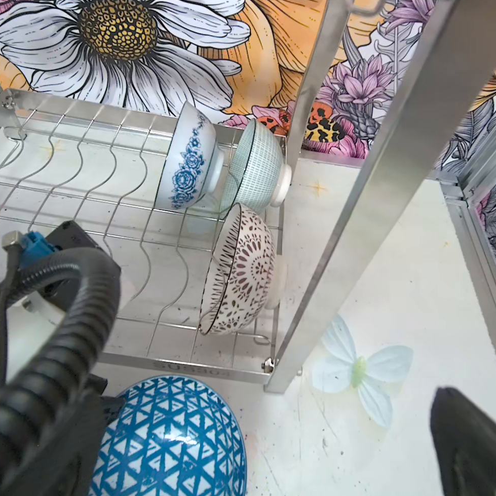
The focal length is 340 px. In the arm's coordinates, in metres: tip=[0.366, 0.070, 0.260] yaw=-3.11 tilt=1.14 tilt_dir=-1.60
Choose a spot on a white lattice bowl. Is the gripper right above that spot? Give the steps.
White lattice bowl: at (241, 266)
Where the gripper would land: (231, 462)
Error right in the image ~ 0.000 m
Error up in the image ~ 0.113 m
Image right, in the arm's axes = (cos(yaw), sin(yaw)) = (cos(-3.11), sin(-3.11)) = (-1.000, -0.032)
Image up, in the arm's axes = (-sin(yaw), cos(yaw)) = (0.032, -1.000)
Move = error right * image right + error up * image up = 0.000 * (-1.000, -0.032) + 0.113 * (0.032, -1.000) = (0.004, -0.113) m
New position = tip + move = (0.366, 0.070) + (0.004, -0.113) = (0.370, -0.043) m
Length of the move = sqrt(0.004**2 + (-0.113)**2) = 0.113 m
Lined up (within 0.02 m)? 0.113 >= 0.02, so no
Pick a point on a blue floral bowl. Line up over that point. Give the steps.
Blue floral bowl: at (193, 162)
Where the gripper would land: (231, 462)
Error right in the image ~ -0.052 m
Error up in the image ~ 0.231 m
Image right, in the arm's axes = (cos(yaw), sin(yaw)) = (cos(-3.11), sin(-3.11)) = (-1.000, -0.032)
Image up, in the arm's axes = (-sin(yaw), cos(yaw)) = (0.032, -1.000)
Move = error right * image right + error up * image up = -0.052 * (-1.000, -0.032) + 0.231 * (0.032, -1.000) = (0.059, -0.229) m
New position = tip + move = (0.366, 0.070) + (0.059, -0.229) = (0.425, -0.159) m
Length of the move = sqrt(0.059**2 + (-0.229)**2) = 0.236 m
Lined up before the move (within 0.02 m)? 0.236 >= 0.02, so no
